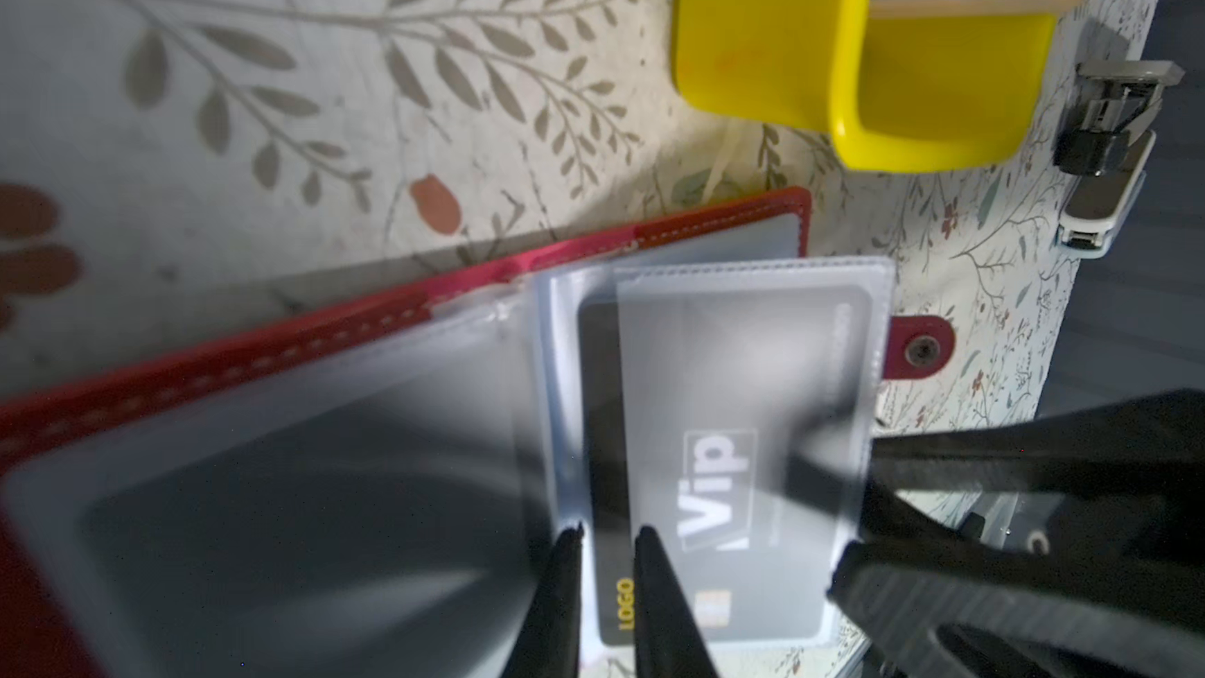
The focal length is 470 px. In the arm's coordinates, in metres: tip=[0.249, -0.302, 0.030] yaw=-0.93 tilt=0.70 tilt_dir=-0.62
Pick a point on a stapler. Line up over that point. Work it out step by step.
Stapler: pixel (1100, 161)
Where the gripper would land: (604, 553)
Offset right in the picture ≈ 0.367 m
Offset up in the picture ≈ 0.068 m
Picture right, in the arm's axes = (cos(yaw), sin(yaw)) = (cos(-0.93), sin(-0.93)) = (0.598, -0.802)
Picture up, in the arm's axes = (-sin(yaw), cos(yaw)) = (0.802, 0.598)
Move = offset right · picture right + offset up · picture up = 0.367 · (0.598, -0.802) + 0.068 · (0.802, 0.598) = (0.274, -0.254) m
New position = tip + move = (0.249, -0.302) + (0.274, -0.254) = (0.523, -0.556) m
Length of the move = √(0.274² + (-0.254)²) = 0.374 m
Lined up before moving (within 0.02 m)? 0.374 ≥ 0.02, so no
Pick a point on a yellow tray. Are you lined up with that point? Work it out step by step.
Yellow tray: pixel (769, 17)
Where the gripper would land: (604, 553)
Offset right in the picture ≈ 0.019 m
Offset up in the picture ≈ 0.092 m
Picture right, in the arm's axes = (cos(yaw), sin(yaw)) = (cos(-0.93), sin(-0.93)) = (0.598, -0.802)
Picture up, in the arm's axes = (-sin(yaw), cos(yaw)) = (0.802, 0.598)
Move = offset right · picture right + offset up · picture up = 0.019 · (0.598, -0.802) + 0.092 · (0.802, 0.598) = (0.085, 0.040) m
New position = tip + move = (0.249, -0.302) + (0.085, 0.040) = (0.334, -0.262) m
Length of the move = √(0.085² + 0.040²) = 0.094 m
Lined up (within 0.02 m)? 0.094 ≥ 0.02, so no
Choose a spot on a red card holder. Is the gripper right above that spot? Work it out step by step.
Red card holder: pixel (229, 362)
Where the gripper would land: (604, 553)
Offset right in the picture ≈ -0.052 m
Offset up in the picture ≈ 0.050 m
Picture right, in the arm's axes = (cos(yaw), sin(yaw)) = (cos(-0.93), sin(-0.93)) = (0.598, -0.802)
Picture up, in the arm's axes = (-sin(yaw), cos(yaw)) = (0.802, 0.598)
Move = offset right · picture right + offset up · picture up = -0.052 · (0.598, -0.802) + 0.050 · (0.802, 0.598) = (0.009, 0.072) m
New position = tip + move = (0.249, -0.302) + (0.009, 0.072) = (0.258, -0.230) m
Length of the move = √(0.009² + 0.072²) = 0.073 m
Lined up (within 0.02 m)? 0.073 ≥ 0.02, so no
